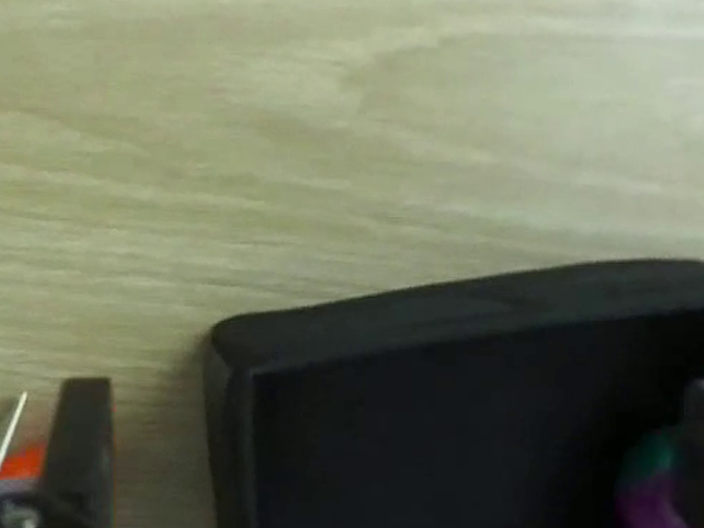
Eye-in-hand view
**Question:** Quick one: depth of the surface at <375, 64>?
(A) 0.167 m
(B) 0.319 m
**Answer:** B

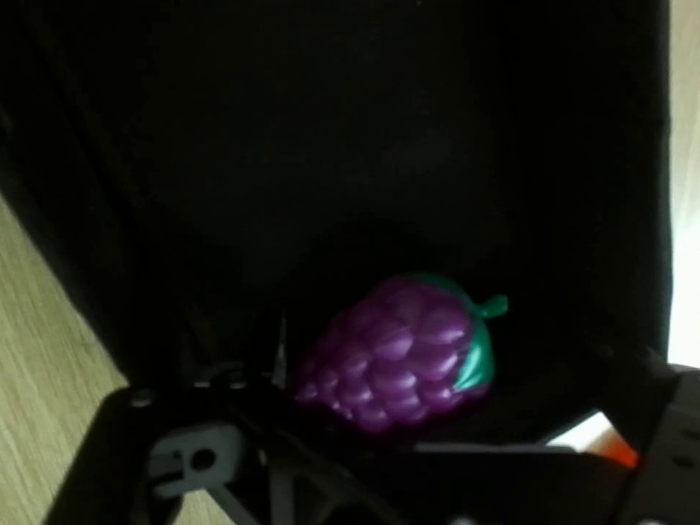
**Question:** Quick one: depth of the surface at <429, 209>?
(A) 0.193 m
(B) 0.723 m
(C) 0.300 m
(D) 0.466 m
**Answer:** A

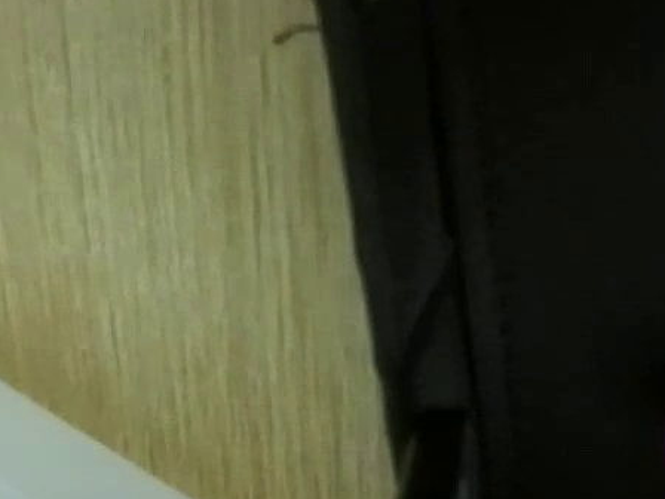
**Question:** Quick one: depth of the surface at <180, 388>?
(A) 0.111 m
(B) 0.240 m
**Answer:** B

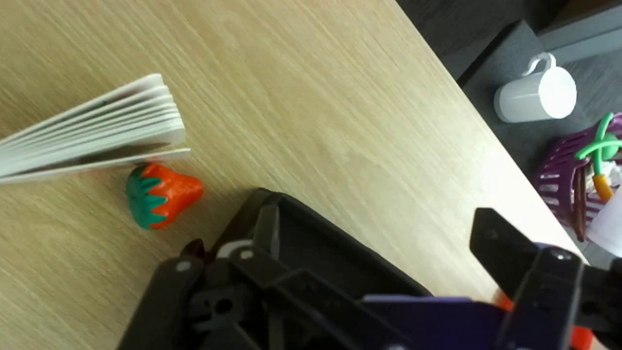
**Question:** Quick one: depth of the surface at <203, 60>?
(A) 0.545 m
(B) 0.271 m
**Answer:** B

